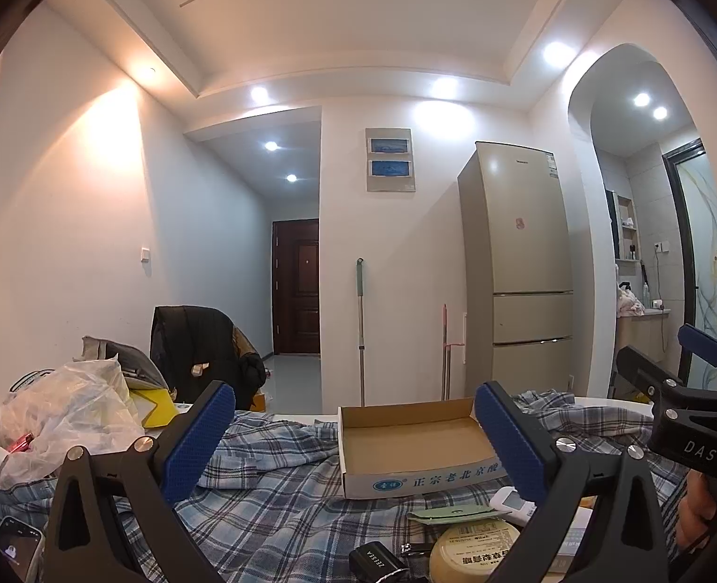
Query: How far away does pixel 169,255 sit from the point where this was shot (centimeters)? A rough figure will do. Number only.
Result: 192
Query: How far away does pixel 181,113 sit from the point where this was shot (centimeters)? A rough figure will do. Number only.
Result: 171
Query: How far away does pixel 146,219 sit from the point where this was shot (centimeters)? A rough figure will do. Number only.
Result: 160
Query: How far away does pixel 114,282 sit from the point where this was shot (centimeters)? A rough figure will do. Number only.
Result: 131
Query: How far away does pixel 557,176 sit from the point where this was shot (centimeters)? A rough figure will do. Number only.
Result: 126
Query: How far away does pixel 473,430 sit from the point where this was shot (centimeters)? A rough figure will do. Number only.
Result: 40
